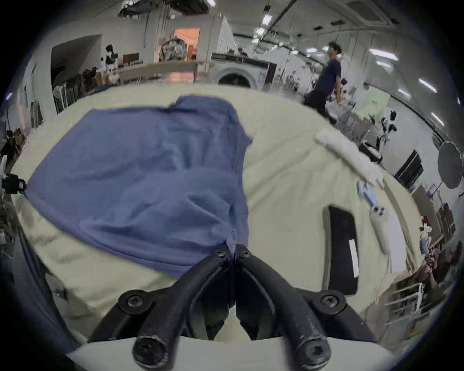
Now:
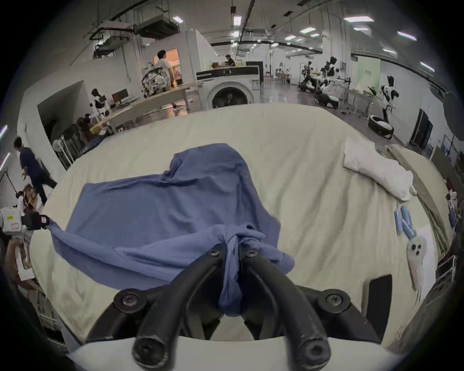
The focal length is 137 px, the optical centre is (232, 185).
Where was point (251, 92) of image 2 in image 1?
[256, 84]
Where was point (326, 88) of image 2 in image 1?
[329, 104]
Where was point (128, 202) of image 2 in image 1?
[132, 119]
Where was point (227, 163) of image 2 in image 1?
[220, 108]
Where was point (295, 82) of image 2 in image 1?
[301, 92]
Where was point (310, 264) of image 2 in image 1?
[271, 171]
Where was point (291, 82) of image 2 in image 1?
[298, 90]
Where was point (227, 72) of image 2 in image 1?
[240, 60]
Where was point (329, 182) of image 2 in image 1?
[297, 140]
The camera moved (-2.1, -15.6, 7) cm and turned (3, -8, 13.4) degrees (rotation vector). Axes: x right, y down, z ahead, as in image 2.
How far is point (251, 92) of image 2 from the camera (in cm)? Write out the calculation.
Match in image 1: (256, 84)
Lens distortion: too large to triangulate
Depth: about 111.5 cm
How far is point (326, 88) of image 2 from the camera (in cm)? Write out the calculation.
Match in image 1: (329, 104)
Lens distortion: too large to triangulate
Depth: about 255.8 cm
